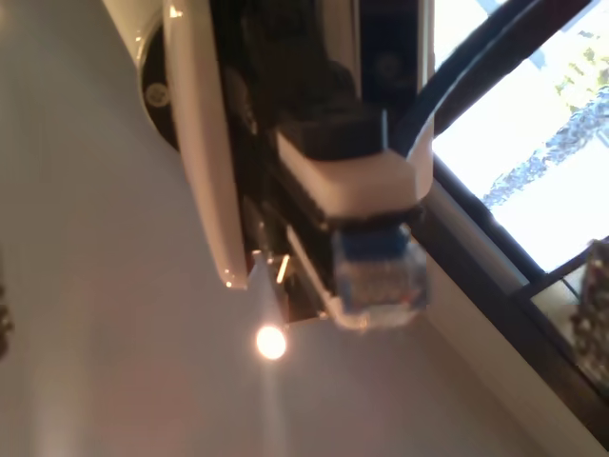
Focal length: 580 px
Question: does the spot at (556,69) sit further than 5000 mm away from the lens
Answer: No.

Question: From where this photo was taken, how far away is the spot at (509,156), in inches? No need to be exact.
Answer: 117 in.

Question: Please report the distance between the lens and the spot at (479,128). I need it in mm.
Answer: 2937 mm.

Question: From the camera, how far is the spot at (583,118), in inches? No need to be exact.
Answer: 116 in.

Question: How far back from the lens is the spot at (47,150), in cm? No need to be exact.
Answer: 89 cm.

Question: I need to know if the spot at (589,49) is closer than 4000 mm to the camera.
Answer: Yes.

